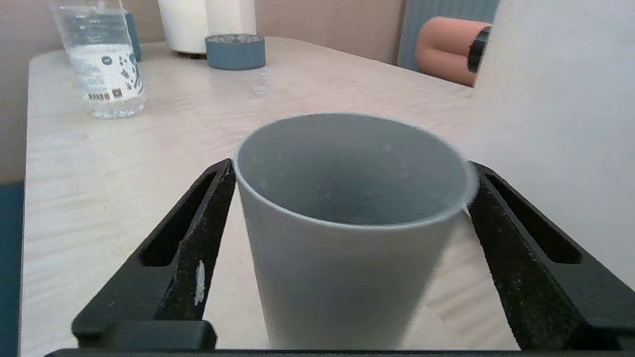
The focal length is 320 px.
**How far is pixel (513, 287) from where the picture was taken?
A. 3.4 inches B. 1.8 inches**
A

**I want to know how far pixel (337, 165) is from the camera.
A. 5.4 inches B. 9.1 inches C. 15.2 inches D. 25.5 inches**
A

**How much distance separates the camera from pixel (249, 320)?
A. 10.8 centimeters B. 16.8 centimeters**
B

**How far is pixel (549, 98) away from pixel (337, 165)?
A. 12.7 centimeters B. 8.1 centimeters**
A

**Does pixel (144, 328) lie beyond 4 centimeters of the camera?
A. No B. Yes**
B

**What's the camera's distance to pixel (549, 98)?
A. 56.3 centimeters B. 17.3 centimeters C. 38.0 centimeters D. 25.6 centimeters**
B

